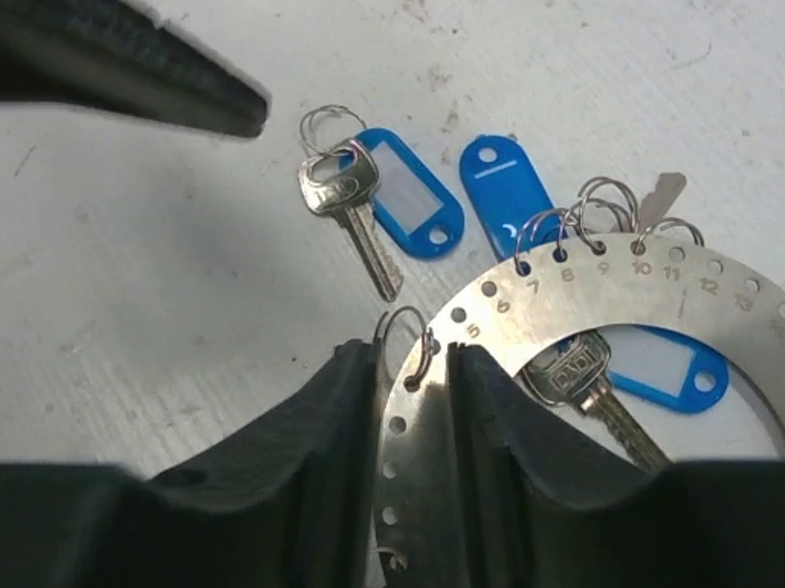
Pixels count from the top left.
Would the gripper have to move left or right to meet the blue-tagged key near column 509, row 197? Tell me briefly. Right, no doubt.
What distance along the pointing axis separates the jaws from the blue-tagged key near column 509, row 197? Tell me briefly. Approximately 0.068 metres.
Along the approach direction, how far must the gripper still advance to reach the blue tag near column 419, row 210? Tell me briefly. The blue tag near column 419, row 210: 0.064 metres.
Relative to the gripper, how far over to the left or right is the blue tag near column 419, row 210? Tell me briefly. Just about 0.001 metres right.
